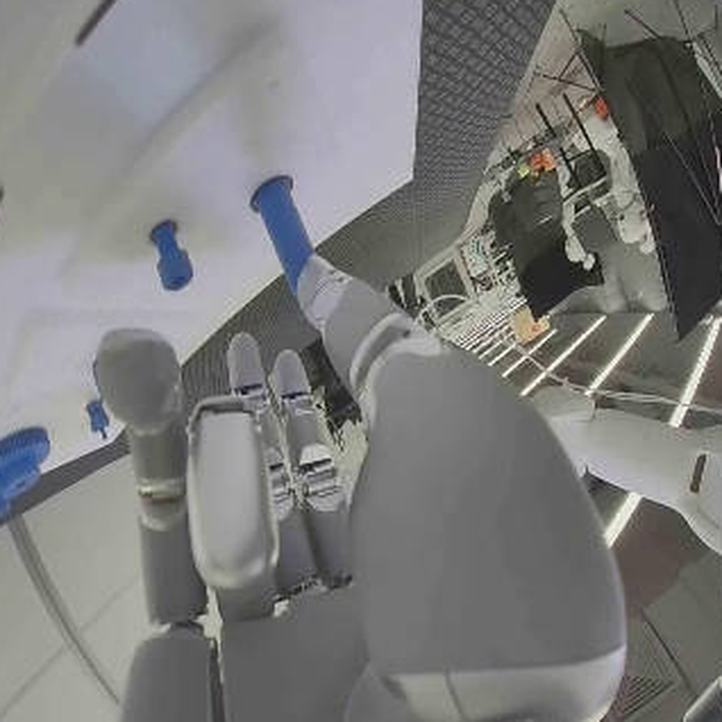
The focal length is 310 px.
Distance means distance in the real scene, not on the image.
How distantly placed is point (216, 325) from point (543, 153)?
170.3cm

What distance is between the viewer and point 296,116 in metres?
0.109

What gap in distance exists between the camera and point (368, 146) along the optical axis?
0.515 ft

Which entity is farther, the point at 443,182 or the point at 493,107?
the point at 443,182

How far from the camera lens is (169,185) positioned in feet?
0.306

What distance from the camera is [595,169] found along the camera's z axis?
5.128 feet

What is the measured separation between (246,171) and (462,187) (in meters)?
0.265

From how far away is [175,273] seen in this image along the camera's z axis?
10.5 cm

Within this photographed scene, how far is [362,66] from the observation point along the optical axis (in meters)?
0.103

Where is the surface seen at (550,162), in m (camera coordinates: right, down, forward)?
(0.962, -0.857, 1.298)

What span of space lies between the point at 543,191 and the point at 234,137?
1.754 meters

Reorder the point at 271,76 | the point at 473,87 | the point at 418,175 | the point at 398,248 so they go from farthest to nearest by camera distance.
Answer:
1. the point at 398,248
2. the point at 418,175
3. the point at 473,87
4. the point at 271,76

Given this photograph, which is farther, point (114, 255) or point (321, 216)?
point (321, 216)

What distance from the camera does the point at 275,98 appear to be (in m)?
0.095

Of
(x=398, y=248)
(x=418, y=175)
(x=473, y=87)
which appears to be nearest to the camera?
(x=473, y=87)

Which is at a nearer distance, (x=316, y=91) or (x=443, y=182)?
(x=316, y=91)

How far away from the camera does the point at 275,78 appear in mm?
87

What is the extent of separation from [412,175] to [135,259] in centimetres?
19.2

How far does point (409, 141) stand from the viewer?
0.178 m

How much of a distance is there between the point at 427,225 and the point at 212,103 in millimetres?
336

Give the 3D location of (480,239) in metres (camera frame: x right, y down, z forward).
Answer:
(1.129, -0.956, 2.744)

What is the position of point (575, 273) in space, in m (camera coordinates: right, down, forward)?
(1.739, -0.619, 2.110)

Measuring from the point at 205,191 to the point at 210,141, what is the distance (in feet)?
0.074
